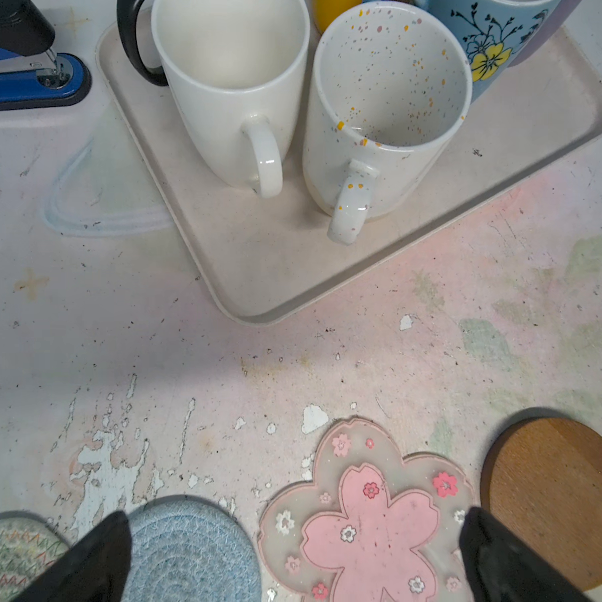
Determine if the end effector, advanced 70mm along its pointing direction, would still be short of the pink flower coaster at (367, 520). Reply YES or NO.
YES

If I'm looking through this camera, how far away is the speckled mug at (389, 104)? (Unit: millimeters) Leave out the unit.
236

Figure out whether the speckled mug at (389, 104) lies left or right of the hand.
right

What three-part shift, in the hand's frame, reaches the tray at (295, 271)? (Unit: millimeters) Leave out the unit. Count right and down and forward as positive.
+2, -3, +194

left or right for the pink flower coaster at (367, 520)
right

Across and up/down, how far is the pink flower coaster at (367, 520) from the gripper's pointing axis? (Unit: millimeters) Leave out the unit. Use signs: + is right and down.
+54, +138

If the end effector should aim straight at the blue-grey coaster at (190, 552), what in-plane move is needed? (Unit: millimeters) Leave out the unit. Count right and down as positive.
-69, +143

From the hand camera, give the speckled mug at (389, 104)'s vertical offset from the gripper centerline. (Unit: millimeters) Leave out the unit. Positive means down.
-110

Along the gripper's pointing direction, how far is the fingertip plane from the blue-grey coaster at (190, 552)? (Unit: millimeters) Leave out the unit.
80

